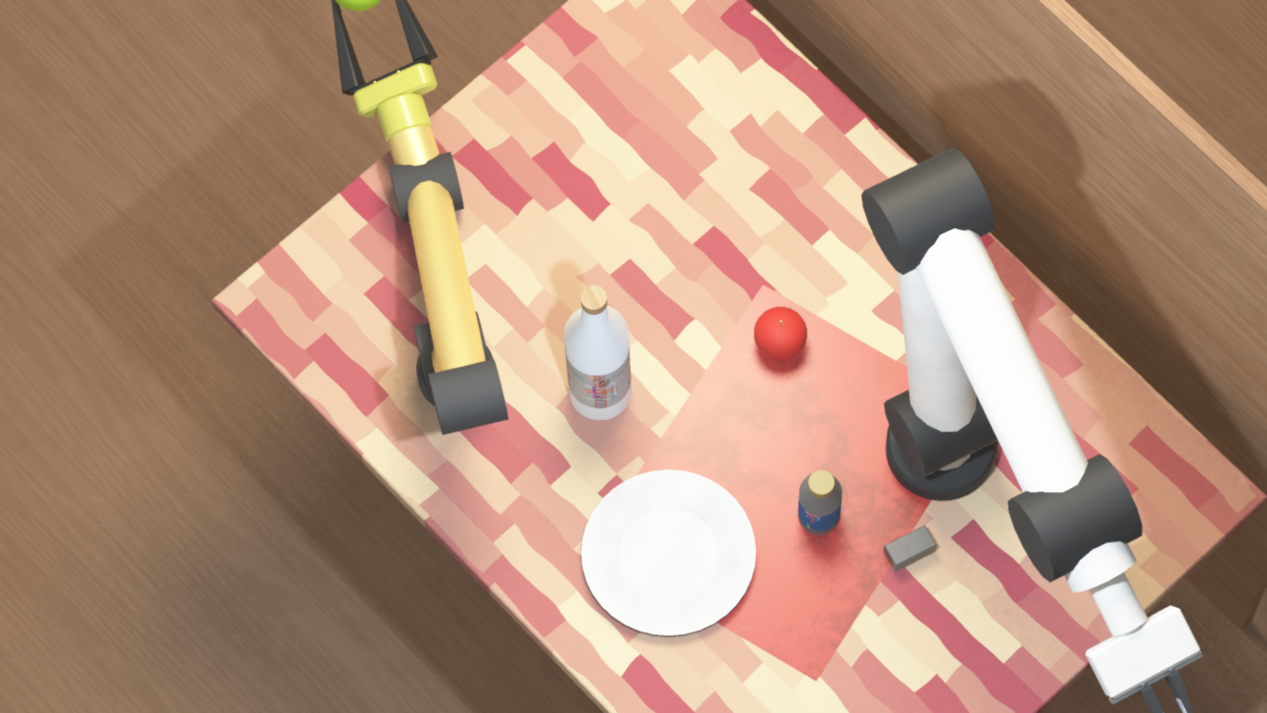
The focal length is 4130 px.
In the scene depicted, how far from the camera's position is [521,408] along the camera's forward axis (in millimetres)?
4989

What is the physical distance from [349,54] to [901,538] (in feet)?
3.00

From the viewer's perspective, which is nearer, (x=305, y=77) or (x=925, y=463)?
(x=925, y=463)

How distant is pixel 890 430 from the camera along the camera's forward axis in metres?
4.90

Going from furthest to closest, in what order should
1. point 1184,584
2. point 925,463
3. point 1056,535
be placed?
point 1184,584
point 925,463
point 1056,535

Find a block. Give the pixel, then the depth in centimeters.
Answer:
(909, 548), 488.8 centimeters

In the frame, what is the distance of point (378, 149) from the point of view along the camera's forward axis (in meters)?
5.80

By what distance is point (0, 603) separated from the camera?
5.57 meters

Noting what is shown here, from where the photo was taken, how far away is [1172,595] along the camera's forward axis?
554.4 cm

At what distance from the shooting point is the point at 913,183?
14.574 feet

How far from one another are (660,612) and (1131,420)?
618mm

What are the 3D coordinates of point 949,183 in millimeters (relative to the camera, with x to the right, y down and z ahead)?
(340, -186, 4437)

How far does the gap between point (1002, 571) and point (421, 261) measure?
30.83 inches

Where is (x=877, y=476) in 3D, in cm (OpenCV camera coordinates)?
(29.2, 14.4, 495.0)

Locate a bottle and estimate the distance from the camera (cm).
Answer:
[597, 357], 480.1 cm

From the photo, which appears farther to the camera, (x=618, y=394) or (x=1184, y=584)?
(x=1184, y=584)

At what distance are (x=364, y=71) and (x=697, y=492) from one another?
116.8cm

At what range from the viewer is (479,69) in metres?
5.84

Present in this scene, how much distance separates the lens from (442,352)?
4.78 meters
